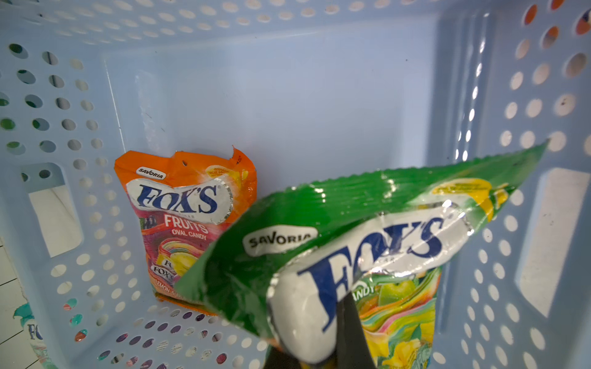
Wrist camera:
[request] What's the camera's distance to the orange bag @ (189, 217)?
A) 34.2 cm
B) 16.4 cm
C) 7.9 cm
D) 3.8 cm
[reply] B
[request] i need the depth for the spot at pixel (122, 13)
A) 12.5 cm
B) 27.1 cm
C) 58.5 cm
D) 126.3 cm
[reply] A
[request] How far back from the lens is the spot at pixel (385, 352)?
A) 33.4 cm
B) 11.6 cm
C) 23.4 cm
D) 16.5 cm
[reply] B
